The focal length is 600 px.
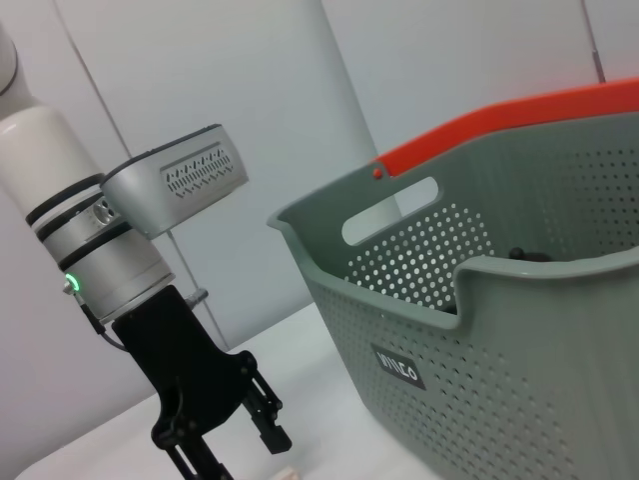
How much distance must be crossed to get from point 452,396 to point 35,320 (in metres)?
0.58

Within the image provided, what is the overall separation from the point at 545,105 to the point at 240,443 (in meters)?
0.41

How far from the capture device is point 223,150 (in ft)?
1.29

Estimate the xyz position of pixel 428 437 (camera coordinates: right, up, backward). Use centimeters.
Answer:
(6.7, -12.7, -39.7)

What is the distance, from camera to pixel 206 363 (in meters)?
0.42

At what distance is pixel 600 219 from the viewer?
52.1cm

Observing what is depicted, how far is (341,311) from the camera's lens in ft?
1.42

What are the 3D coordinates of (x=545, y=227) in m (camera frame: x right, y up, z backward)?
(0.209, 0.014, -0.578)

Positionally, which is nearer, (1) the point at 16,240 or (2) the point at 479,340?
(2) the point at 479,340

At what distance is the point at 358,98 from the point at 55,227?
490 millimetres

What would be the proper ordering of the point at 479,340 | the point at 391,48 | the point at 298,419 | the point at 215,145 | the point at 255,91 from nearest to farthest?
the point at 479,340 < the point at 215,145 < the point at 298,419 < the point at 391,48 < the point at 255,91

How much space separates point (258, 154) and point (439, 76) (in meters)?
0.27

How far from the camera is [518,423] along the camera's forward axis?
0.954 ft

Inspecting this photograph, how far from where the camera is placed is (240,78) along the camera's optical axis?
0.77 m

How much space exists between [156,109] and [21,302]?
28.1 centimetres

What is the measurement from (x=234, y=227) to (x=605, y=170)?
1.544ft

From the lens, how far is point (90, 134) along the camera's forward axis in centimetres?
72.7

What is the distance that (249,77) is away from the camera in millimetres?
775

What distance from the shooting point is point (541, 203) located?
569mm

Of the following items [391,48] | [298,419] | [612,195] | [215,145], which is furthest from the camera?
[391,48]

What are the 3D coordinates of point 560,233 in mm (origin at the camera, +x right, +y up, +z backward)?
(218, 8, -566)

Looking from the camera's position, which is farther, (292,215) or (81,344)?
(81,344)
